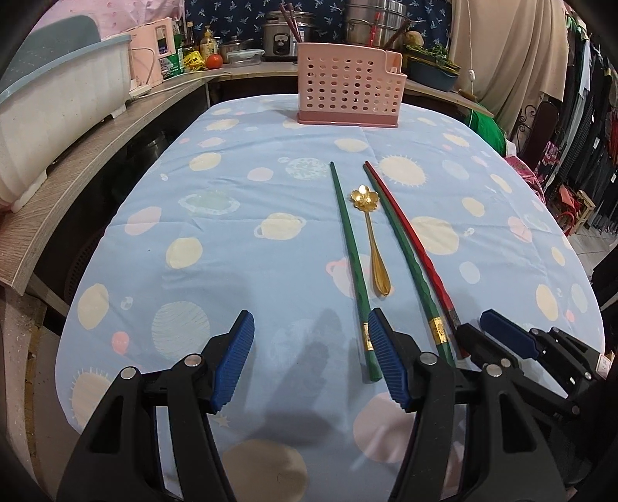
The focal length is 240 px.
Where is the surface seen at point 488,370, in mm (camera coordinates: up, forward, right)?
(-44, 60, 65)

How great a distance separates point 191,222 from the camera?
0.21 metres

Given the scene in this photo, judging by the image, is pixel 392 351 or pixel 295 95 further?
pixel 295 95

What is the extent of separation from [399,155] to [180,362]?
33.5 centimetres

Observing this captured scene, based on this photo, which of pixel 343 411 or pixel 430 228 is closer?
pixel 343 411

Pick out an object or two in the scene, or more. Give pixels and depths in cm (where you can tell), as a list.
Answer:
- wooden counter [77,173]
- blue planet-print tablecloth [231,231]: 20.2 cm
- gold flower-bowl spoon [372,239]: 20.0 cm
- pink perforated basket [349,92]: 32.0 cm
- red chopstick [411,231]: 20.3 cm
- white dish tub [58,104]

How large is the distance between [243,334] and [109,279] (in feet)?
0.55

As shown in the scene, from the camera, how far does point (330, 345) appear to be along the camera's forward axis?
143 mm

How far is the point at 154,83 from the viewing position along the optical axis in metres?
0.49

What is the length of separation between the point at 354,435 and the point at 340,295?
0.10 m

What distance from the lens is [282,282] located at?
0.563 feet

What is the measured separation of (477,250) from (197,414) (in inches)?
9.94

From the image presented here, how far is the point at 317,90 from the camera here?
31.9 centimetres

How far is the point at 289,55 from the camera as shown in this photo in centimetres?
75.1

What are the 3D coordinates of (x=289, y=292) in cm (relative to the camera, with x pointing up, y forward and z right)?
(-3.0, 16.7, -1.4)

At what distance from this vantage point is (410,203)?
0.23 m

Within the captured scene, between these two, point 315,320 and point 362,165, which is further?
point 362,165

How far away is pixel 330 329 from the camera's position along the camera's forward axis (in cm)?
15.0
